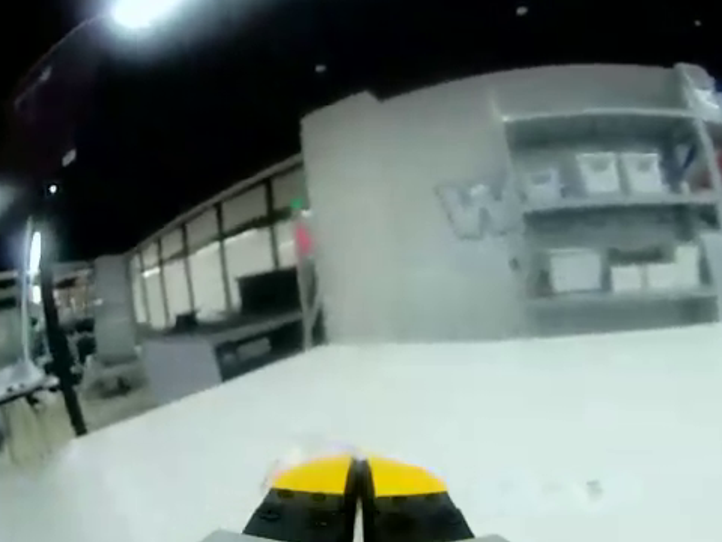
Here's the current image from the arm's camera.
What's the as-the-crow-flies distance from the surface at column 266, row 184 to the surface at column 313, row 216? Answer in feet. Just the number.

4.8

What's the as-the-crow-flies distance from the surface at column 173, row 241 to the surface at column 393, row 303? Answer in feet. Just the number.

12.9

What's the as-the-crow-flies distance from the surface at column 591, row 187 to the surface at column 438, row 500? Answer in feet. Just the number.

6.4

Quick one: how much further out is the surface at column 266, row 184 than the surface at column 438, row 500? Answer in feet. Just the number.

12.3

